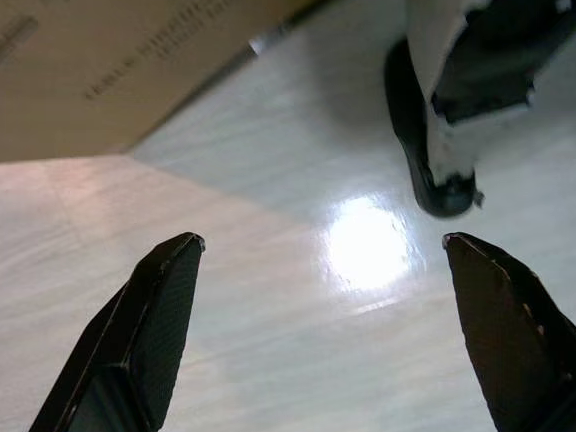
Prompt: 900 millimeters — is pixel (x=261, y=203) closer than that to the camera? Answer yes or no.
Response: Yes

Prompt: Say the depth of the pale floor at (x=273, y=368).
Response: Roughly 559 millimeters

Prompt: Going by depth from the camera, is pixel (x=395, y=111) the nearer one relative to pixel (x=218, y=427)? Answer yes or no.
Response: Yes

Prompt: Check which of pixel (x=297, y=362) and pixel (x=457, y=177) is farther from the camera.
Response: Pixel (x=297, y=362)

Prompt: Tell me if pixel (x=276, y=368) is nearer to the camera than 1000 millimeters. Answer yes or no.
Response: Yes

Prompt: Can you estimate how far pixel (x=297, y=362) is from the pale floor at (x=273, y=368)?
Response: Roughly 34 millimeters

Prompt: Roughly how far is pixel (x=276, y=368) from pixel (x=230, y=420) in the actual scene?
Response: Roughly 104 millimeters

